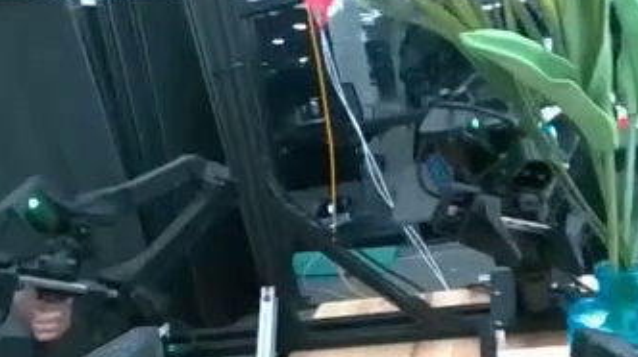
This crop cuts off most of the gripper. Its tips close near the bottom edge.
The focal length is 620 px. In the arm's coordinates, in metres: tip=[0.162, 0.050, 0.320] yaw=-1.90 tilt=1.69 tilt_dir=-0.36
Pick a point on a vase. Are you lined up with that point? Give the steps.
Vase: pixel (635, 311)
Spot straight below the gripper: below the picture
Offset right in the picture ≈ 0.142 m
Offset up in the picture ≈ 0.213 m
Picture right, in the arm's axes = (cos(yaw), sin(yaw)) = (cos(-1.90), sin(-1.90)) = (-0.323, -0.946)
Picture up, in the arm's axes = (-sin(yaw), cos(yaw)) = (0.946, -0.323)
Move = offset right × picture right + offset up × picture up = 0.142 × (-0.323, -0.946) + 0.213 × (0.946, -0.323) = (0.156, -0.203) m
New position = tip + move = (0.162, 0.050) + (0.156, -0.203) = (0.318, -0.153) m
Distance to move = √(0.156² + (-0.203)²) = 0.256 m
Lined up (within 0.02 m)? 0.256 ≥ 0.02, so no
